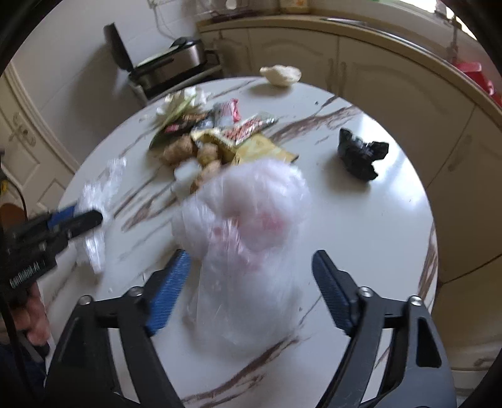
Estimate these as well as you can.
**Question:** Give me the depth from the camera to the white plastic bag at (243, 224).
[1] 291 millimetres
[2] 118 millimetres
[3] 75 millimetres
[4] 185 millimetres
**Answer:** 2

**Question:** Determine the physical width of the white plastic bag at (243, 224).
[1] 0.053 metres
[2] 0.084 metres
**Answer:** 2

